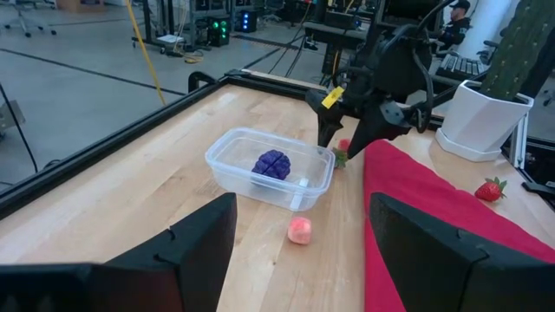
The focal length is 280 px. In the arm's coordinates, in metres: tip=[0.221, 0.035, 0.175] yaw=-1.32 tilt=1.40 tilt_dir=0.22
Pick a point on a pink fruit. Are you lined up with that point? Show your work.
Pink fruit: pixel (299, 230)
Where the gripper would land if it went straight down: below the image
Gap right in the image ≈ 0.036 m
Gap up in the image ≈ 0.156 m
Image right, in the arm's axes = (cos(yaw), sin(yaw)) = (cos(-1.32), sin(-1.32)) = (0.248, -0.969)
Image up, in the arm's axes = (-sin(yaw), cos(yaw)) = (0.969, 0.248)
Move = gap right × image right + gap up × image up = 0.036 × (0.248, -0.969) + 0.156 × (0.969, 0.248) = (0.160, 0.004) m
Goal = tip + move = (0.221, 0.035) + (0.160, 0.004) = (0.381, 0.039) m
Length of the move = √(0.160² + 0.004²) = 0.160 m
Lined up (within 0.02 m)? 0.160 ≥ 0.02, so no
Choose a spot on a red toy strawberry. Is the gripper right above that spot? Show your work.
Red toy strawberry: pixel (342, 163)
Where the gripper would land if it went straight down: below the image
Gap right in the image ≈ 0.124 m
Gap up in the image ≈ 0.345 m
Image right, in the arm's axes = (cos(yaw), sin(yaw)) = (cos(-1.32), sin(-1.32)) = (0.248, -0.969)
Image up, in the arm's axes = (-sin(yaw), cos(yaw)) = (0.969, 0.248)
Move = gap right × image right + gap up × image up = 0.124 × (0.248, -0.969) + 0.345 × (0.969, 0.248) = (0.365, -0.035) m
Goal = tip + move = (0.221, 0.035) + (0.365, -0.035) = (0.586, 0.000) m
Length of the move = √(0.365² + (-0.035)²) = 0.367 m
Lined up (within 0.02 m)? 0.367 ≥ 0.02, so no
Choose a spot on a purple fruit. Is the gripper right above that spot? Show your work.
Purple fruit: pixel (272, 165)
Where the gripper would land if it went straight down: below the image
Gap right in the image ≈ -0.002 m
Gap up in the image ≈ 0.255 m
Image right, in the arm's axes = (cos(yaw), sin(yaw)) = (cos(-1.32), sin(-1.32)) = (0.248, -0.969)
Image up, in the arm's axes = (-sin(yaw), cos(yaw)) = (0.969, 0.248)
Move = gap right × image right + gap up × image up = -0.002 × (0.248, -0.969) + 0.255 × (0.969, 0.248) = (0.247, 0.065) m
Goal = tip + move = (0.221, 0.035) + (0.247, 0.065) = (0.468, 0.100) m
Length of the move = √(0.247² + 0.065²) = 0.255 m
Lined up (within 0.02 m)? 0.255 ≥ 0.02, so no
